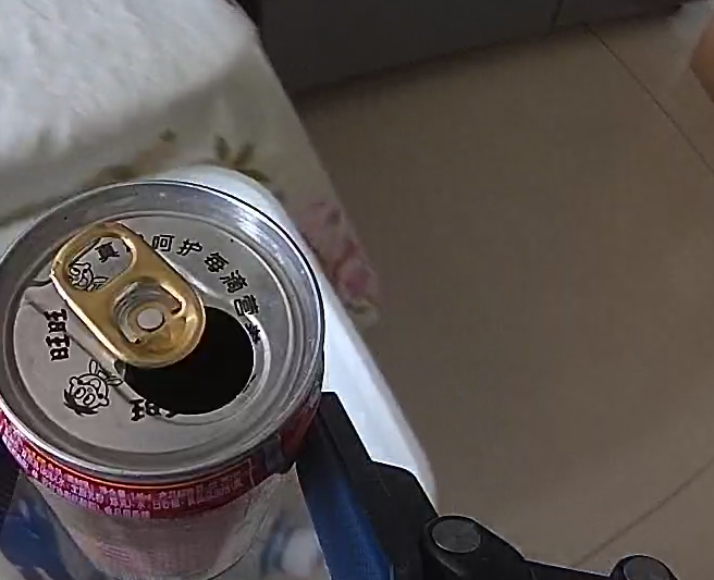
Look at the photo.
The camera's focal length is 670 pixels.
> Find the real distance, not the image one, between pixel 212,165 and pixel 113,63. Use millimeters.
74 millimeters.
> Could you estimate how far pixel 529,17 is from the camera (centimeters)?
73.6 centimeters.
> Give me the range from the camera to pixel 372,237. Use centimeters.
63.1 centimeters.
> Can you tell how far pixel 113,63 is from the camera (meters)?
0.293 meters.
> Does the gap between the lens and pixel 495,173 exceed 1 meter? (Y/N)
N.
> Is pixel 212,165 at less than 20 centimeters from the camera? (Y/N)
N.
